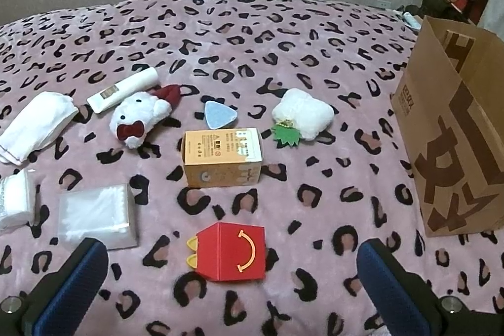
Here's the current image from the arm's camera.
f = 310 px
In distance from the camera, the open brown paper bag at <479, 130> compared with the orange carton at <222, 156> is closer.
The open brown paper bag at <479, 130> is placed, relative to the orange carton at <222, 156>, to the right in this shot.
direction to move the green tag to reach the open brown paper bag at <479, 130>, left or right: right
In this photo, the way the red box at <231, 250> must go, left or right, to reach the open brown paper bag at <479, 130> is right.
